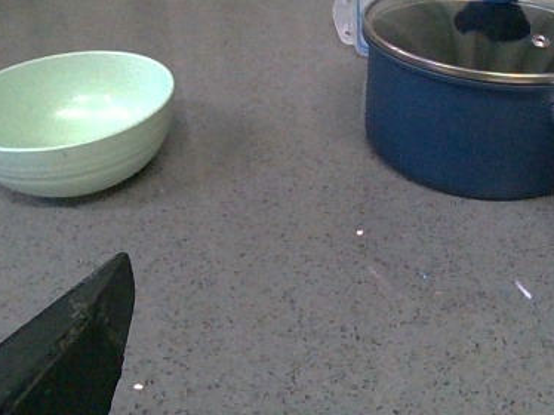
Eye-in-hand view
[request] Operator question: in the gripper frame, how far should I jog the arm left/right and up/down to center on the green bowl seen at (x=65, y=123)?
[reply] Move the gripper 19.3 cm to the left and 13.7 cm down.
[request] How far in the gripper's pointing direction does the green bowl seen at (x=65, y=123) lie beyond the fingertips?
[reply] 30.1 cm along the approach axis.
